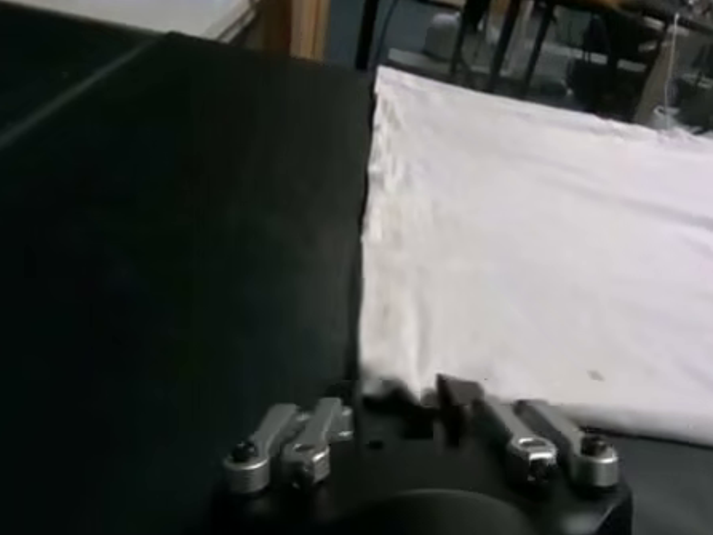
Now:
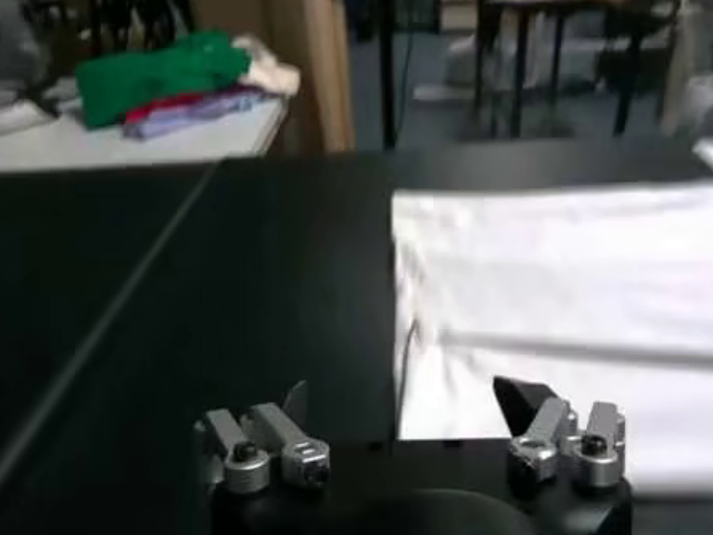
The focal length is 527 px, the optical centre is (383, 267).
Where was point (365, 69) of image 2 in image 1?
[343, 17]
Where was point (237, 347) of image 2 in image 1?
[132, 232]
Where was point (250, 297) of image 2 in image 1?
[164, 181]
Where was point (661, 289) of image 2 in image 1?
[645, 274]
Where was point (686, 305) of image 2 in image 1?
[671, 296]
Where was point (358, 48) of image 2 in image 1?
out of view
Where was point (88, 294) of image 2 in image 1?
out of view
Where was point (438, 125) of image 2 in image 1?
hidden
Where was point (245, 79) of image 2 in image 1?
out of view
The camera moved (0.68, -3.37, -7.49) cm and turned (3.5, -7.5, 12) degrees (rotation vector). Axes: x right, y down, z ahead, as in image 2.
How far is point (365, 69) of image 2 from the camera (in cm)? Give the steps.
Same point in image 1: (343, 17)
Lens distortion: small
With the camera's turn undone = (343, 17) rotated by (-3.5, 7.5, -12) degrees = (366, 63)
Shift in y = 63 - 69 = -6 px, too small to triangulate
Depth by eye ≈ 440.6 cm
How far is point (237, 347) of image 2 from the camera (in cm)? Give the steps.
Same point in image 1: (132, 232)
Lens distortion: small
With the camera's turn undone = (132, 232) rotated by (-3.5, 7.5, -12) degrees = (213, 308)
Shift in y = 308 - 347 = -39 px
Pixels from centre = 308 - 267 = 41 px
Depth = (focal length · move down - pixels from centre · move ahead) / shift = (527 · (-3.37) - 41 · (-7.49)) / (-39) = (-1775.99 - (-307.09)) / (-39) = -1468.9 / (-39) = 37.7 cm
